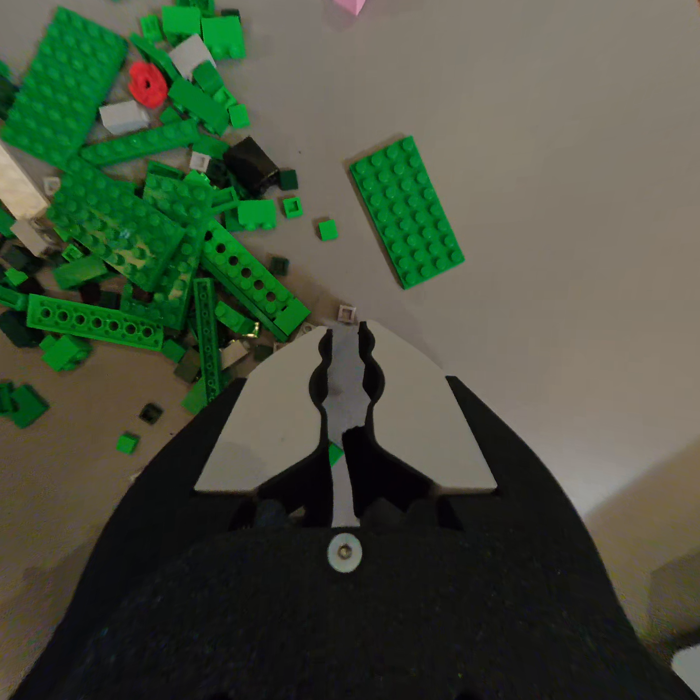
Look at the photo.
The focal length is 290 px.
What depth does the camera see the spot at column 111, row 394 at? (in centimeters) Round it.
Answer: The depth is 15 centimeters.
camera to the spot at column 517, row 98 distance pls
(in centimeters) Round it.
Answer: Its depth is about 14 centimeters.
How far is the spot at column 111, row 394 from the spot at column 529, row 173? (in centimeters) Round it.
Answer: It comes to 24 centimeters.
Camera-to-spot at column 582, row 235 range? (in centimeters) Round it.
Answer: I'd say 15 centimeters.
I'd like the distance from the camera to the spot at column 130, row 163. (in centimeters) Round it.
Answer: 14 centimeters or so.
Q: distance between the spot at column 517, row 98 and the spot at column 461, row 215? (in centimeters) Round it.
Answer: Approximately 6 centimeters.
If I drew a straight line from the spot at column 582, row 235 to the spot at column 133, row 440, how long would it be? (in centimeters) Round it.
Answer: Estimated: 25 centimeters.
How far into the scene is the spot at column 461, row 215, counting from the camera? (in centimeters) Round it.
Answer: 14 centimeters from the camera.
